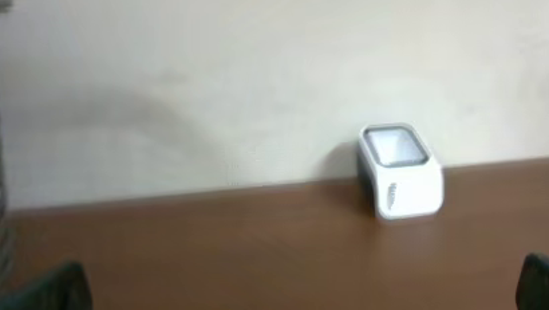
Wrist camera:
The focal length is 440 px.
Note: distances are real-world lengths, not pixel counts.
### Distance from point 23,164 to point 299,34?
Around 41.9 cm, point to point.

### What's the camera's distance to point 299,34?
Roughly 60.1 cm.

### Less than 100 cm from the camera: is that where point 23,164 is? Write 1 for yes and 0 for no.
1

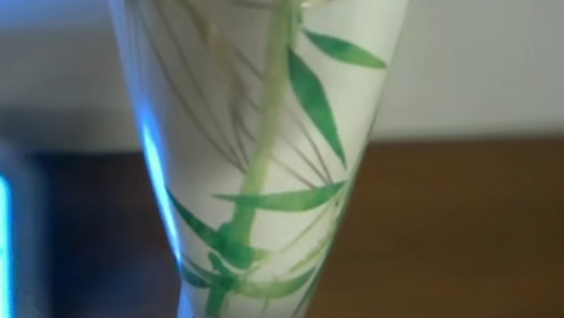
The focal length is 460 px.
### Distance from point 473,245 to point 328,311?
Around 8.9 cm, point to point.

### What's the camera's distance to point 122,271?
Roughly 23.1 cm.

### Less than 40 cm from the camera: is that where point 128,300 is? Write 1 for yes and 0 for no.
1

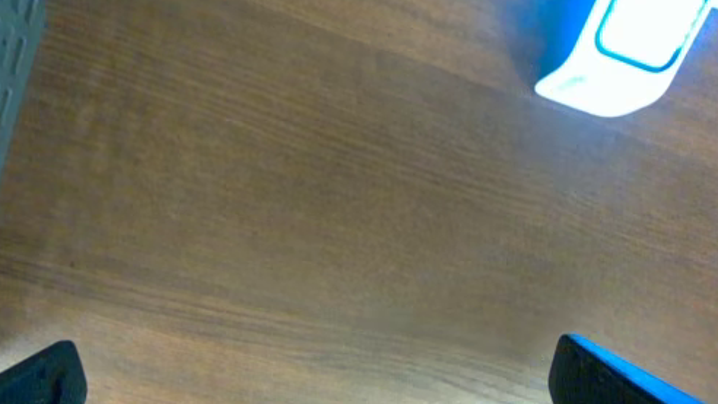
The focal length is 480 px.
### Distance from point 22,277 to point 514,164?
Around 42.4 cm, point to point.

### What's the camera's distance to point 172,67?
Roughly 37.3 cm.

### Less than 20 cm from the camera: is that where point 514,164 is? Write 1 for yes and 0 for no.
0

